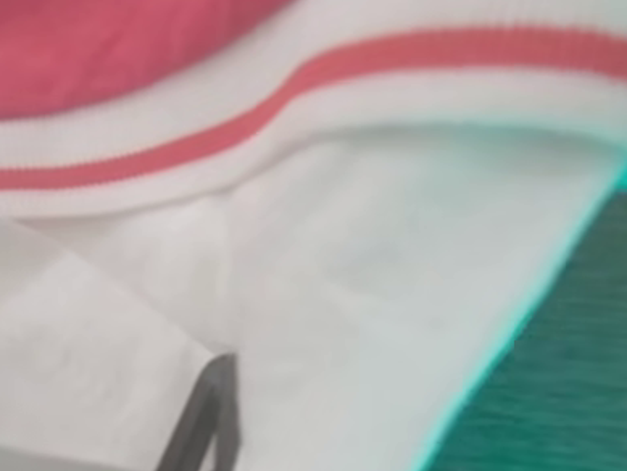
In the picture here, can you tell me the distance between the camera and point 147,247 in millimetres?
115

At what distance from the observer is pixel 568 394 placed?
0.112 metres

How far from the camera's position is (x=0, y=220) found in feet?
0.392

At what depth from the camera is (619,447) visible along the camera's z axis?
109mm

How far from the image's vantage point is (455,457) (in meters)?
0.113

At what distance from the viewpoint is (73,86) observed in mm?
125
